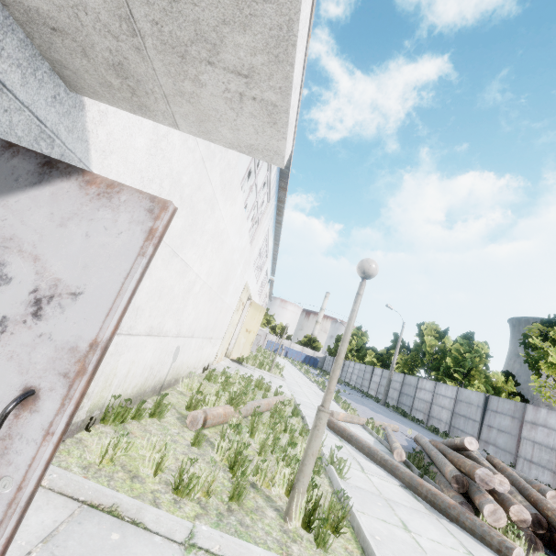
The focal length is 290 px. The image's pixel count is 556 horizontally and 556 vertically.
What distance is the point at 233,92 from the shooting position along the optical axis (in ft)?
4.64

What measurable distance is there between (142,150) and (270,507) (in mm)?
4354

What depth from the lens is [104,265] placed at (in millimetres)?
1223

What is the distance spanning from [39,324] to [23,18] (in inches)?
60.9

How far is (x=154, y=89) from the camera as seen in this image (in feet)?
5.26

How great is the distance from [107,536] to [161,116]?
3.19m

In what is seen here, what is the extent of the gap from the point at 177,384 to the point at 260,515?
5001 millimetres

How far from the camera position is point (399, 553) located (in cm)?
376

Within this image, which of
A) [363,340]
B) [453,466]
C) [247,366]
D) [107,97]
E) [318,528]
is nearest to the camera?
[107,97]

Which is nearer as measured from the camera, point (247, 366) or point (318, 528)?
point (318, 528)

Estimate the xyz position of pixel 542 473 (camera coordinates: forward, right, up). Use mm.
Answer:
(14324, 12904, -9536)

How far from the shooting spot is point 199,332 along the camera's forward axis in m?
8.15

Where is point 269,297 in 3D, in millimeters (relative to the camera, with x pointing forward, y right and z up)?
(44461, -1293, -2956)

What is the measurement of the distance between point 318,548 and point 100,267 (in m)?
3.80

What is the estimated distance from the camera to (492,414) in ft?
60.8

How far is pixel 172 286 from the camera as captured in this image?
494 centimetres

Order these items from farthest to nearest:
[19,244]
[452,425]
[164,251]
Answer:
[452,425] → [164,251] → [19,244]

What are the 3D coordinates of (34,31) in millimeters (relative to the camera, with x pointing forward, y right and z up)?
(1520, -1267, 1283)

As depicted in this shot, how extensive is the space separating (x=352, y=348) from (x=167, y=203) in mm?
59778

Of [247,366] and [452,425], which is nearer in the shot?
[247,366]

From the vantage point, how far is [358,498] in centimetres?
496

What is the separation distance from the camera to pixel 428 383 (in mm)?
26059

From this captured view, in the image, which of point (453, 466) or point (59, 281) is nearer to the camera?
point (59, 281)
